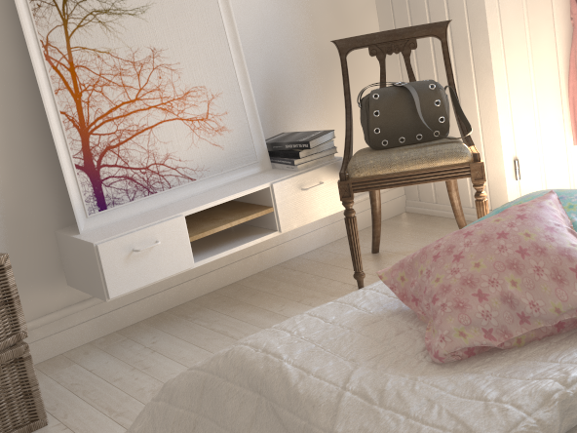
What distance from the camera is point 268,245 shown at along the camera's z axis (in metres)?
3.66

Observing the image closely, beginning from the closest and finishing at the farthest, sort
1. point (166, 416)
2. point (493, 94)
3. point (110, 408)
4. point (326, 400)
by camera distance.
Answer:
point (326, 400) < point (166, 416) < point (110, 408) < point (493, 94)

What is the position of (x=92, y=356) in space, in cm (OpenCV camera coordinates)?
(-70, 50, 305)

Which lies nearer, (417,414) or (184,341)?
(417,414)

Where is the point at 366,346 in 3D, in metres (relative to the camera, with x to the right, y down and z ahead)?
(0.14, 0.23, 1.55)

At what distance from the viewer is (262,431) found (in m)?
1.49

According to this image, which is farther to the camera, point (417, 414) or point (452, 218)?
point (452, 218)

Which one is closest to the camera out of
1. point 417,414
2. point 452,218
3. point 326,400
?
point 417,414

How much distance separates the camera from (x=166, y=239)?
9.73ft

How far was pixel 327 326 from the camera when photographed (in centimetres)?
166

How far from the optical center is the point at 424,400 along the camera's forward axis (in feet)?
4.27

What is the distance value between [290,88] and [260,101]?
0.17m

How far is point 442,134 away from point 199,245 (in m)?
1.00

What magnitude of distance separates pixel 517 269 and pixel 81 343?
2.09 m

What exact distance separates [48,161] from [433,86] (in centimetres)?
143

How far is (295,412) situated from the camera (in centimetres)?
141

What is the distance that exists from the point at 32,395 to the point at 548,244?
1.67 m

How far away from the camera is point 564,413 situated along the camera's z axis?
1210 mm

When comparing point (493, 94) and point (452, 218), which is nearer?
point (493, 94)

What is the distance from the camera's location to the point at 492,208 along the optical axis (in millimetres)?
3730

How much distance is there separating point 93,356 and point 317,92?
150 centimetres

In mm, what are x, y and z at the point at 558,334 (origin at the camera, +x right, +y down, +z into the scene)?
(450, 195, 1472)

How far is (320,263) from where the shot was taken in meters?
3.61
